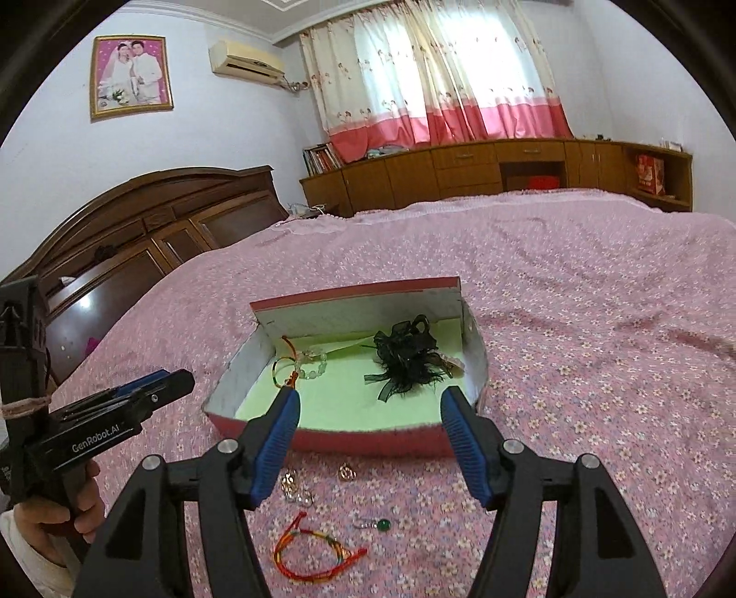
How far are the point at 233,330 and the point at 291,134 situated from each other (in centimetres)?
236.9

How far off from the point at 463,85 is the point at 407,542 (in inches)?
105.69

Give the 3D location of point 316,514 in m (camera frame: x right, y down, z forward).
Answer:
(-0.042, 0.157, 0.186)

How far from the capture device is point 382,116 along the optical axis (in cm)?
198.8

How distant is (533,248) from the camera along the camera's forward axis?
1.399 feet

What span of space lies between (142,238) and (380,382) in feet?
4.065

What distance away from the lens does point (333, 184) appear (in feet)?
7.158

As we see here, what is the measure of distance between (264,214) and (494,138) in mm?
1913

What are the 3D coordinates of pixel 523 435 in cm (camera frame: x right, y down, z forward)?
(12.7, 9.5, 19.3)

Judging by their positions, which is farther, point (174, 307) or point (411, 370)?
point (174, 307)

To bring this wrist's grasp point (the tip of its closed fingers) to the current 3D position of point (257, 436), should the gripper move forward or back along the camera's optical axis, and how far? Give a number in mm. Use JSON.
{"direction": "back", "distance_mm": 49}

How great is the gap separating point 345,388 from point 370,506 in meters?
0.142

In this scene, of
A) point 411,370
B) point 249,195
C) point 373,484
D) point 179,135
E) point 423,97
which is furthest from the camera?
point 423,97

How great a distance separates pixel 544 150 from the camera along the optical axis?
1.565m

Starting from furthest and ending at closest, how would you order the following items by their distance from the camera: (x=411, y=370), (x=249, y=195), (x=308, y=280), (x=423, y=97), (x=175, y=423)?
(x=423, y=97), (x=249, y=195), (x=308, y=280), (x=175, y=423), (x=411, y=370)

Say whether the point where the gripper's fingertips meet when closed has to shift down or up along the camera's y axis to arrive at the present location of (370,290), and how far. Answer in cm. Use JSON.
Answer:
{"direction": "up", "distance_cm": 6.9}

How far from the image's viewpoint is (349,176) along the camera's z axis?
2122 millimetres

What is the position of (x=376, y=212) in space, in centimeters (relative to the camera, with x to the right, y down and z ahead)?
(3.4, -53.7, 134.0)

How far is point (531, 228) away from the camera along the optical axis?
48.4 cm

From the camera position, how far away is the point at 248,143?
1.611 metres

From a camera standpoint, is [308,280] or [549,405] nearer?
[549,405]

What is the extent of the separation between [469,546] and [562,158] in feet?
8.011

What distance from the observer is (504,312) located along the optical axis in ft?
1.086

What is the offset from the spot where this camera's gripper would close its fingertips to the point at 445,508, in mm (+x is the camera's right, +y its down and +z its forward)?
(54, 101, 38)

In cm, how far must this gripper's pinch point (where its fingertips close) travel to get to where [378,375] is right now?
18.2

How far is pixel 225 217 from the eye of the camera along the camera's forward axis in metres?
1.330
